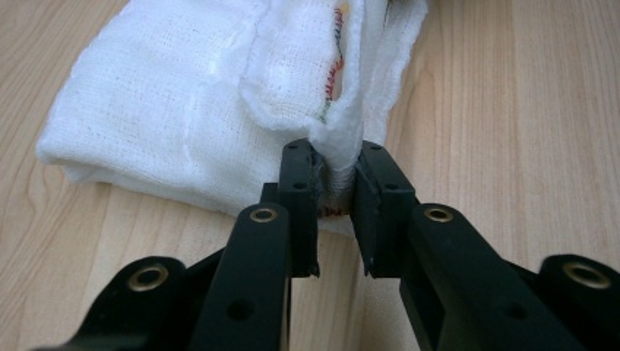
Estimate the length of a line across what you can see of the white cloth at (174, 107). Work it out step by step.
Real span: about 12.5 cm
Endpoints: (53, 107), (389, 107)
Apparent span = 389 - 53 = 336 px
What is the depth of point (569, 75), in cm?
14.0
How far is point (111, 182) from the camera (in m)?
0.13
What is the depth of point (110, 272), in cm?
12.0
